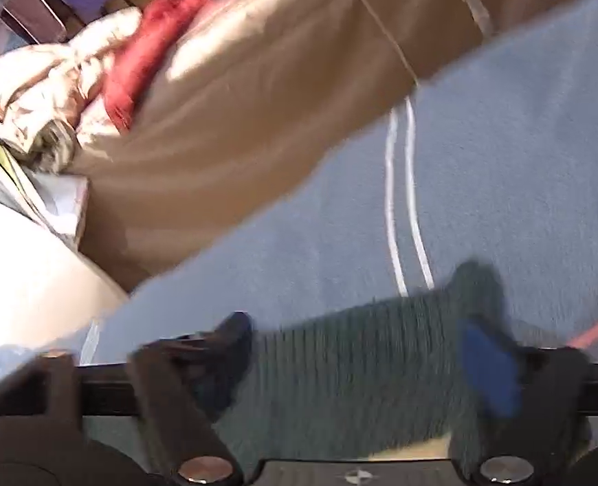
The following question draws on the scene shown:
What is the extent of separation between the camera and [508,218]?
197 millimetres

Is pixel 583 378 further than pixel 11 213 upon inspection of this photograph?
No

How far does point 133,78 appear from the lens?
1.007 metres

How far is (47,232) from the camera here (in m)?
1.136

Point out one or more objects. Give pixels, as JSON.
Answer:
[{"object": "garment", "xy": [350, 366]}]

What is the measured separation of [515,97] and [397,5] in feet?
2.336

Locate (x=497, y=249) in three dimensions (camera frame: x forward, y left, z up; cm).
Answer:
(19.5, -7.9, -0.4)

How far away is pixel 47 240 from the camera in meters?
1.122

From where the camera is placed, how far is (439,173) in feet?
0.798

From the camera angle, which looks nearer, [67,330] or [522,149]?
[522,149]

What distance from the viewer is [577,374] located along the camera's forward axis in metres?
0.078

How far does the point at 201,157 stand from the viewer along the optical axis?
1104 millimetres

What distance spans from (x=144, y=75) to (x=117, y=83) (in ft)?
0.294

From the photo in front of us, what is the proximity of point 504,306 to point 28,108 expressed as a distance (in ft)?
3.973

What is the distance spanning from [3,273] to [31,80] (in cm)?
50.5

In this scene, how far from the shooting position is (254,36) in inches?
35.38

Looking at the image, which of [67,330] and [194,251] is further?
[194,251]

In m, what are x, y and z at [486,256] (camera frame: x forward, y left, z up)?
(0.197, -0.075, -0.006)
